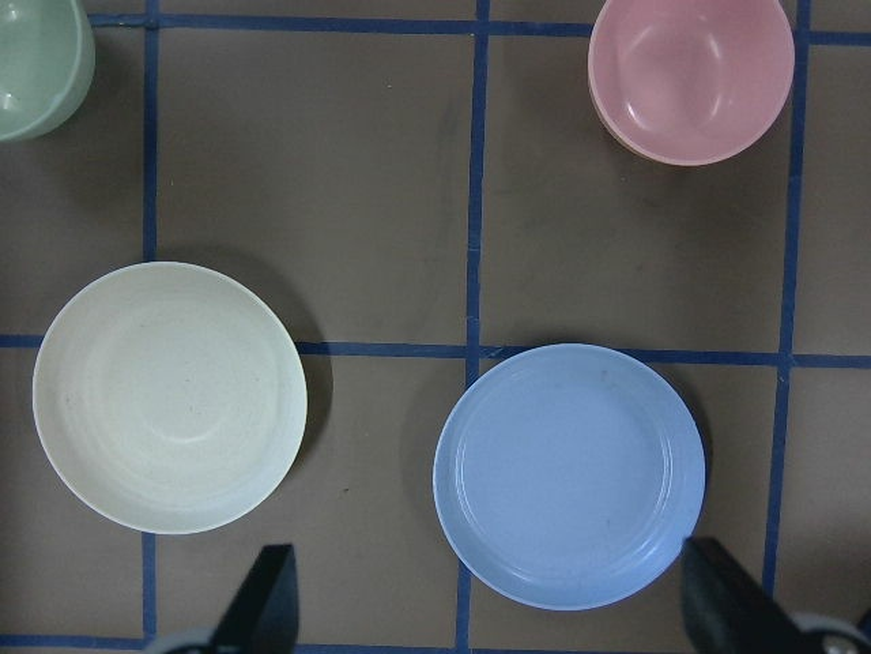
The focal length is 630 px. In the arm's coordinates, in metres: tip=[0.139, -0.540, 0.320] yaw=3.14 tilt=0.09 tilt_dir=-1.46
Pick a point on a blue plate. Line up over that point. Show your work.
Blue plate: pixel (570, 474)
Spot straight below the gripper: (460, 402)
Gap right in the picture: about 0.085 m
Gap up in the picture: about -0.061 m
Picture right, in the arm's axes = (cos(yaw), sin(yaw)) = (cos(3.14), sin(3.14)) = (-1.000, 0.002)
Picture up, in the arm's axes = (-sin(yaw), cos(yaw)) = (-0.002, -1.000)
Move = gap right * picture right + gap up * picture up = 0.085 * (-1.000, 0.002) + (-0.061) * (-0.002, -1.000) = (-0.085, 0.061) m
New position = tip + move = (0.139, -0.540) + (-0.085, 0.061) = (0.054, -0.479) m
Length of the move = sqrt((-0.085)^2 + 0.061^2) = 0.105 m
Lined up already (within 0.02 m)? 0.105 >= 0.02, so no
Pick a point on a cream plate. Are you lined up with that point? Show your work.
Cream plate: pixel (170, 395)
Spot straight below the gripper: (460, 402)
Gap right in the picture: about -0.222 m
Gap up in the picture: about 0.008 m
Picture right, in the arm's axes = (cos(yaw), sin(yaw)) = (cos(3.14), sin(3.14)) = (-1.000, 0.002)
Picture up, in the arm's axes = (-sin(yaw), cos(yaw)) = (-0.002, -1.000)
Move = gap right * picture right + gap up * picture up = -0.222 * (-1.000, 0.002) + 0.008 * (-0.002, -1.000) = (0.222, -0.008) m
New position = tip + move = (0.139, -0.540) + (0.222, -0.008) = (0.361, -0.548) m
Length of the move = sqrt(0.222^2 + (-0.008)^2) = 0.222 m
Lined up (within 0.02 m)? 0.222 >= 0.02, so no
